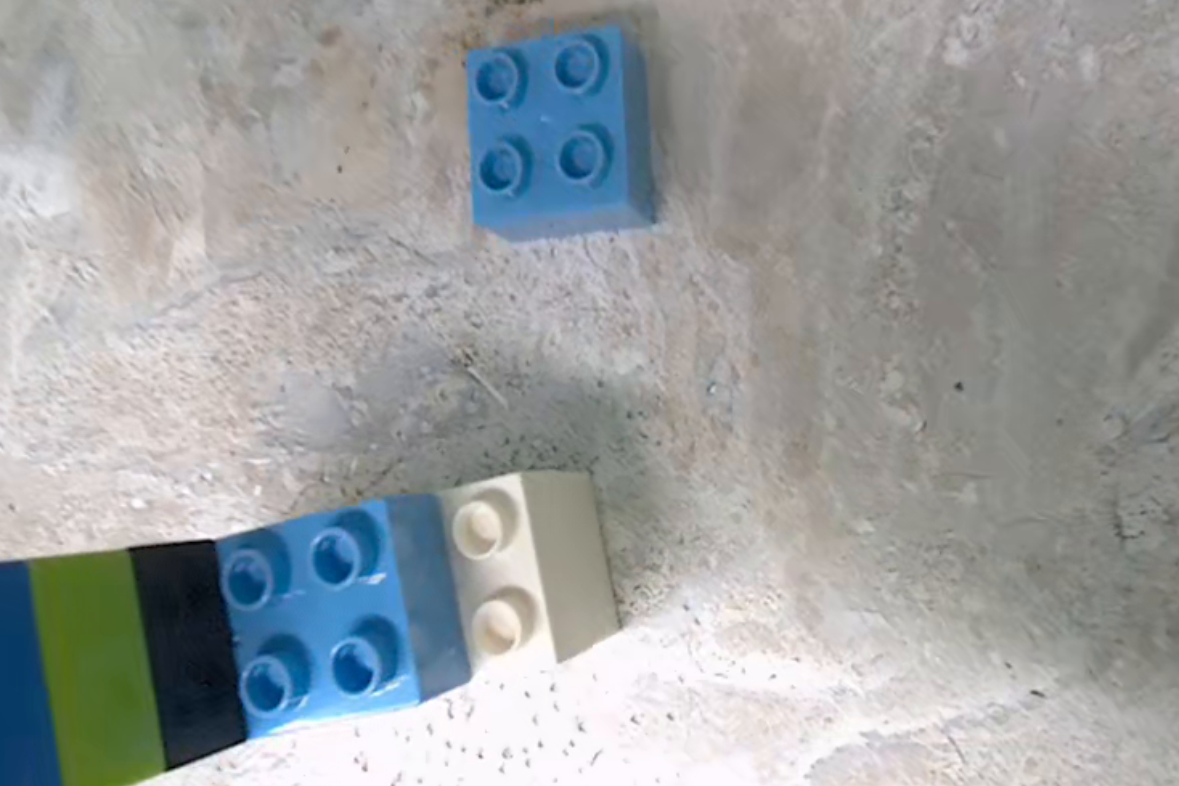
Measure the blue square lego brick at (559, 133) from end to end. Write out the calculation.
Real size ≈ 3.4 cm
Endpoints: (470, 142), (649, 124)
Apparent size = sqrt((649 - 470)^2 + (142 - 124)^2) = 180 px
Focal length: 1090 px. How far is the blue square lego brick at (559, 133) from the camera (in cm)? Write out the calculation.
Depth = focal length * real size / apparent size = 1090 * 3.4 / 180 = 20.6 cm
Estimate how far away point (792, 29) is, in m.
0.210
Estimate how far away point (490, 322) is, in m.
0.226
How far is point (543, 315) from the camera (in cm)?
22.3
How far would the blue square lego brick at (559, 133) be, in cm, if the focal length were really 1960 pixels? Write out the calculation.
Depth = focal length * real size / apparent size = 1960 * 3.4 / 180 = 37.0 cm
